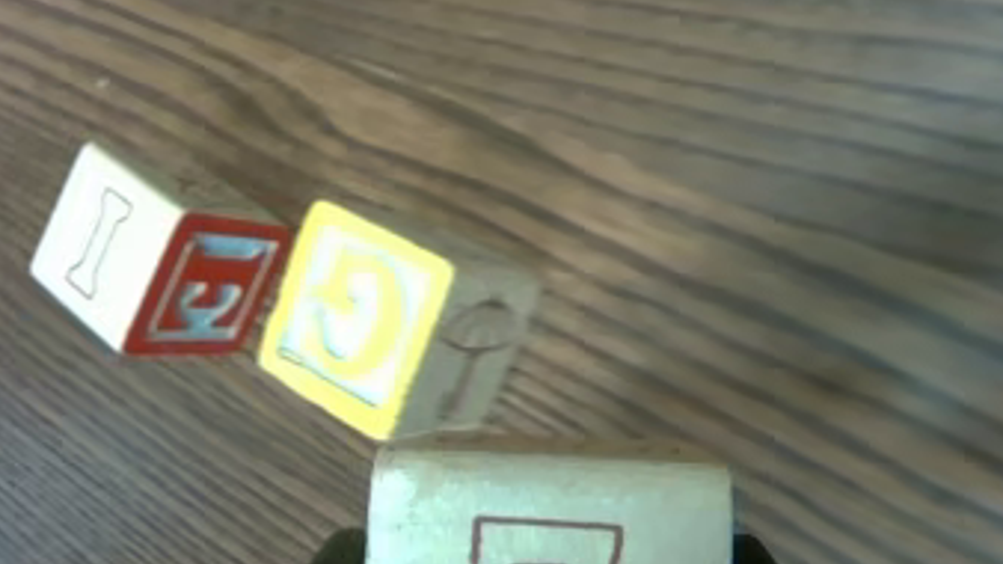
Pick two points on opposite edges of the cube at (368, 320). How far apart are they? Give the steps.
Real size ~ 4.0 cm
Endpoints: (282, 290), (506, 370)
Apparent size = sqrt((506 - 282)**2 + (370 - 290)**2) = 238 px
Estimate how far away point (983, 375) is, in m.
0.14
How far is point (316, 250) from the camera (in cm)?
15.5
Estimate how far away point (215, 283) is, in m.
0.18
